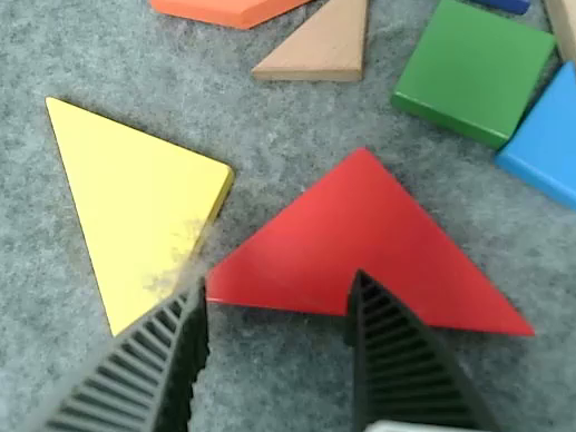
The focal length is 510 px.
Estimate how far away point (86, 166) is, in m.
0.142
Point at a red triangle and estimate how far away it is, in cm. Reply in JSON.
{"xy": [358, 243], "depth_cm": 13.1}
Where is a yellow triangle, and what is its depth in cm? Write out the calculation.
Pixel: (137, 210)
Opposite edges: (77, 217), (232, 173)
Apparent size = √((232 − 77)² + (217 − 173)²) = 161 px
True size ≈ 4.4 cm
Depth = focal length × true size / apparent size = 510 × 4.4 / 161 = 13.9 cm
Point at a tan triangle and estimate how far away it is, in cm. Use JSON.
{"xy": [324, 43], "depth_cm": 14.5}
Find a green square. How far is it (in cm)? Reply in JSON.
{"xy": [472, 70], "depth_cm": 13.2}
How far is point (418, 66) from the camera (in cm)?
13.3
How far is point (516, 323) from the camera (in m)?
0.125
